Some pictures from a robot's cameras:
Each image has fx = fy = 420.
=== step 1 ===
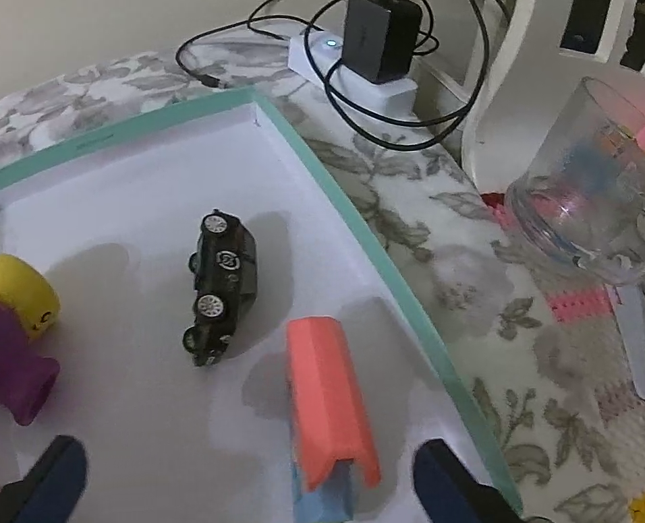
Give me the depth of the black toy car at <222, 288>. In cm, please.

16.6 cm

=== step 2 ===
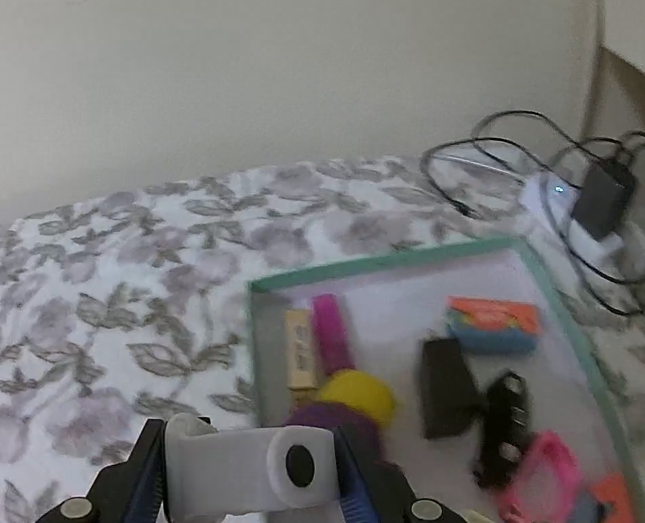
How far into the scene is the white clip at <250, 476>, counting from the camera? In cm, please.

7.9 cm

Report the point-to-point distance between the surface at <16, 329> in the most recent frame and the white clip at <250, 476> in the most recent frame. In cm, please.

37.2 cm

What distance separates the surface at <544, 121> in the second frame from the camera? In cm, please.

48.2 cm

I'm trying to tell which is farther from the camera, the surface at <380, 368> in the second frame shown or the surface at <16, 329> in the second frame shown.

the surface at <16, 329> in the second frame shown

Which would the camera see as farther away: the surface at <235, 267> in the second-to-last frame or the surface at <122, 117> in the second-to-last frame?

the surface at <122, 117> in the second-to-last frame

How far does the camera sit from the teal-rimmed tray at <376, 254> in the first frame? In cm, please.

19.5 cm

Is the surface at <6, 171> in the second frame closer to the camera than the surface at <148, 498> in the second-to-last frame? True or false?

false

